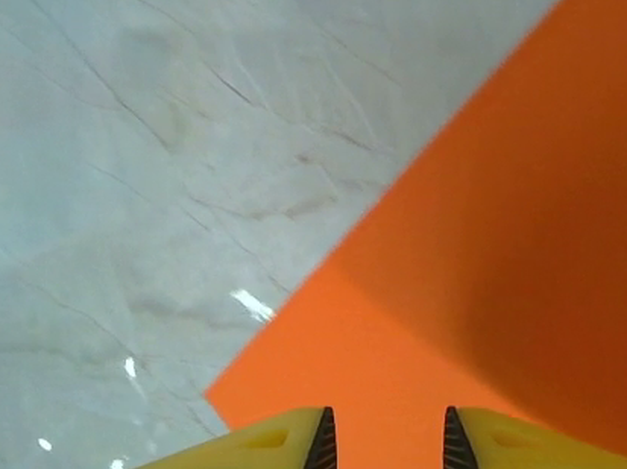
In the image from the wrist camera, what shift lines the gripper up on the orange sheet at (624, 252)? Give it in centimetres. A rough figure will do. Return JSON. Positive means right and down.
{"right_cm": 3, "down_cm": -3}
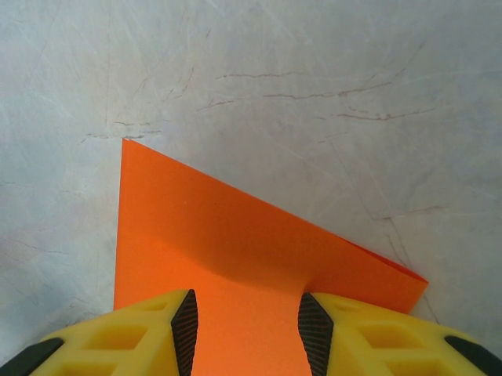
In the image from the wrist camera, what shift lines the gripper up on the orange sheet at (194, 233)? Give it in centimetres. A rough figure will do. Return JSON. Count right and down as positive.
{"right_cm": -2, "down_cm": -1}
